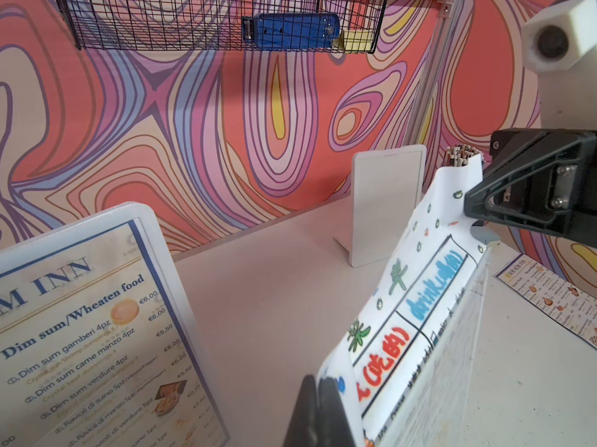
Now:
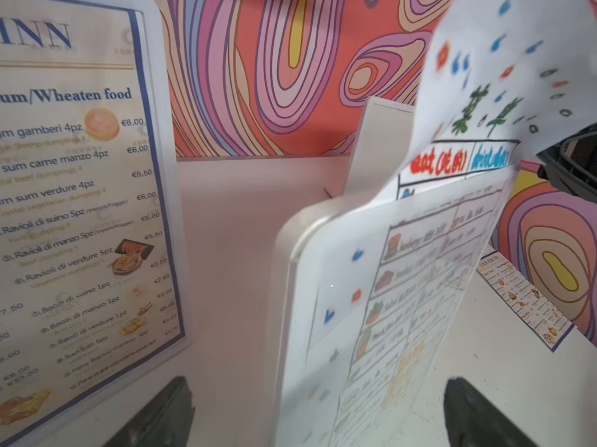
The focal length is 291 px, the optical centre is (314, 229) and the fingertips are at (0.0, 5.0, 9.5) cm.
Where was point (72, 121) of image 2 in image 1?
[101, 321]
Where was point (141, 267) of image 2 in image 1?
[180, 400]
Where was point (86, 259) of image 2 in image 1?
[133, 415]
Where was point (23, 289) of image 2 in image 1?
out of view
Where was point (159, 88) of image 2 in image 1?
[163, 262]
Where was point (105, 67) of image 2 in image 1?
[118, 269]
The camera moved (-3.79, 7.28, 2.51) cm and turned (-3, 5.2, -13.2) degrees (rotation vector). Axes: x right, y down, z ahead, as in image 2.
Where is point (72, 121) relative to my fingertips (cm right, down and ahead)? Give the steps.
Same point in image 1: (101, 321)
Lens distortion: small, but non-square pixels can throw off triangulation
Depth ≈ 17.2 cm
Right of the camera ≈ -14.4 cm
Down from the camera ≈ -6.0 cm
From the fingertips = (right, down, depth) - fingertips = (-14.4, -6.0, 17.2) - (0.0, 5.0, 9.5) = (-14.4, -11.0, 7.7) cm
If I closed now, would that point be between the fingertips? no
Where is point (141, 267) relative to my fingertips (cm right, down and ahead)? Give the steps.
Same point in image 1: (180, 400)
Lens distortion: small, but non-square pixels can throw off triangulation
Depth ≈ 24.3 cm
Right of the camera ≈ -14.5 cm
Down from the camera ≈ 3.0 cm
From the fingertips = (right, down, depth) - fingertips = (-14.5, 3.0, 24.3) - (0.0, 5.0, 9.5) = (-14.5, -2.0, 14.8) cm
If I closed now, would that point be between the fingertips? no
